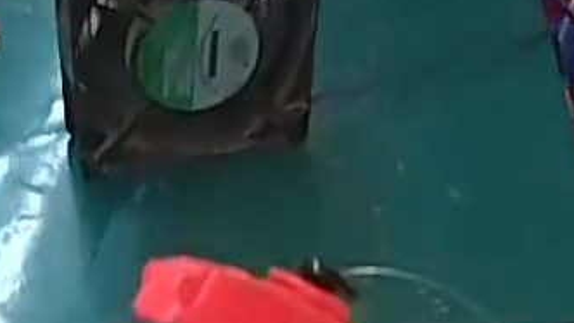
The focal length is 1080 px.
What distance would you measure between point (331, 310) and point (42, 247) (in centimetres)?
27.1

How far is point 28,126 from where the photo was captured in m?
0.562

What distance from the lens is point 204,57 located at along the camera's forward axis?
51.1 cm

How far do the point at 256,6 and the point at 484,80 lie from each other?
162 mm

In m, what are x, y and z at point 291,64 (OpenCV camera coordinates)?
(0.002, -0.048, 0.536)

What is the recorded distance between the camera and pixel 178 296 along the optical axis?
0.723 feet

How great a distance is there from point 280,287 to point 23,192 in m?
0.309

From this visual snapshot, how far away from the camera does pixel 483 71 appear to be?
2.029ft

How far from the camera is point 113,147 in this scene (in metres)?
0.535

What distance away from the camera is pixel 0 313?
450 millimetres

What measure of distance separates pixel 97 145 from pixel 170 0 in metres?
0.090

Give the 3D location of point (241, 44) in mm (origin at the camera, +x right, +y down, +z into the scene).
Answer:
(-22, -56, 514)

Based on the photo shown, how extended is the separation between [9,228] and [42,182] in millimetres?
37

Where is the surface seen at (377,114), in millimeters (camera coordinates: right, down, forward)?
(47, -24, 570)

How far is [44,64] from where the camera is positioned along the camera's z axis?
592 millimetres

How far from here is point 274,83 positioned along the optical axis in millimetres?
534

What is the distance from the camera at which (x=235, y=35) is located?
0.509 metres

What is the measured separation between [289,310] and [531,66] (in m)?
0.426
